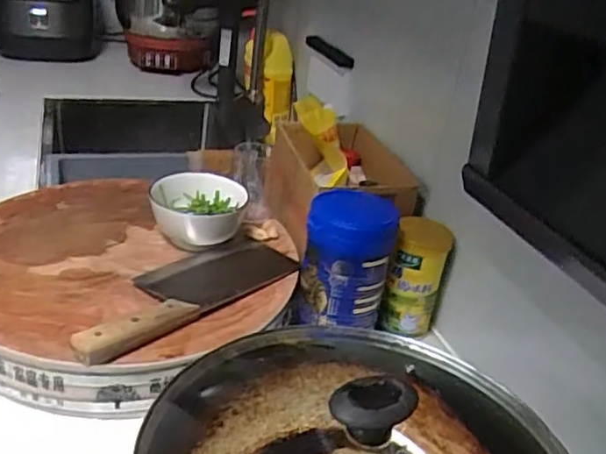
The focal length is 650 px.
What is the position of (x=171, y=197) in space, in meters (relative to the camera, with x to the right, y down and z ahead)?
(-0.184, -0.041, 0.896)

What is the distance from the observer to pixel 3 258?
775 mm

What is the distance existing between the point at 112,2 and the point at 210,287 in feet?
5.74

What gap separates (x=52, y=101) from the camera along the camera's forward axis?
1658 millimetres

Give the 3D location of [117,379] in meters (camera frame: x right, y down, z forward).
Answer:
(-0.184, 0.151, 0.633)

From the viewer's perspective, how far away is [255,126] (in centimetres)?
144.9

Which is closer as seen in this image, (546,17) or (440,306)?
(546,17)

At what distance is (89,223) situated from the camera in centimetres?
88.8

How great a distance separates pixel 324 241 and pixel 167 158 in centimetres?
71.1

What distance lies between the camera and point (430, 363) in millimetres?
542

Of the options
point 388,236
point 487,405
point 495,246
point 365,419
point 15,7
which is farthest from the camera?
point 15,7

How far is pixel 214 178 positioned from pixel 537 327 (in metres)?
0.47

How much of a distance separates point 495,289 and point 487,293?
0.01 m

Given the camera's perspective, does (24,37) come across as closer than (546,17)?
No

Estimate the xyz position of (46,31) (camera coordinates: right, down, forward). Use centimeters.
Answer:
(-77.0, -58.7, 190.9)

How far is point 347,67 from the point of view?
1.17 metres

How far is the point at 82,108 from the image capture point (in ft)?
5.72

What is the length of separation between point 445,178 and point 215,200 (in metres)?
0.32

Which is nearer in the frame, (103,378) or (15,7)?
(103,378)

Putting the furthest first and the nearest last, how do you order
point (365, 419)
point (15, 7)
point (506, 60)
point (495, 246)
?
point (15, 7), point (495, 246), point (506, 60), point (365, 419)

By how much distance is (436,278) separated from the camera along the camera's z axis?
32.04 inches

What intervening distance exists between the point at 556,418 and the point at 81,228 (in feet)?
2.14

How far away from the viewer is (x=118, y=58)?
198.1 cm
